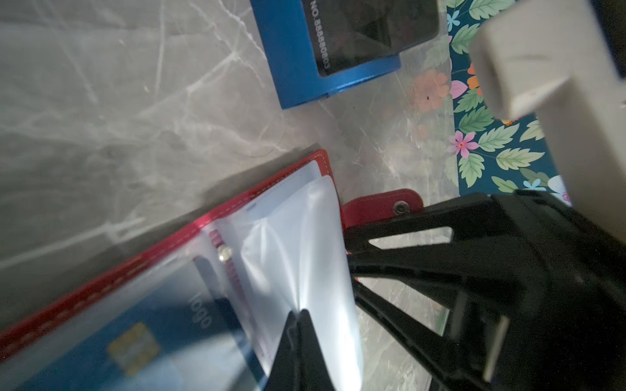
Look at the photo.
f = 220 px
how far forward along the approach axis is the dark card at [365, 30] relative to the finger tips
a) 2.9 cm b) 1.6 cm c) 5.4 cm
c
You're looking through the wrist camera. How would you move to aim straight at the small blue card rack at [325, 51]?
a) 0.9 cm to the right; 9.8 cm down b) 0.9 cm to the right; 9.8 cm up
b
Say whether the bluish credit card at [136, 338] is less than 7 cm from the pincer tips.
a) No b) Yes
b
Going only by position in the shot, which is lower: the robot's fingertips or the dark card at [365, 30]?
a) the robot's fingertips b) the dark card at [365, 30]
a
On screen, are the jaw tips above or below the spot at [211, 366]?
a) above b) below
a
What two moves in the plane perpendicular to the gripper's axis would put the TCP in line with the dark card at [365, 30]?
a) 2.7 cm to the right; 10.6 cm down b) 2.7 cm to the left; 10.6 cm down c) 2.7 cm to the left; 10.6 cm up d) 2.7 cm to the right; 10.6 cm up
d
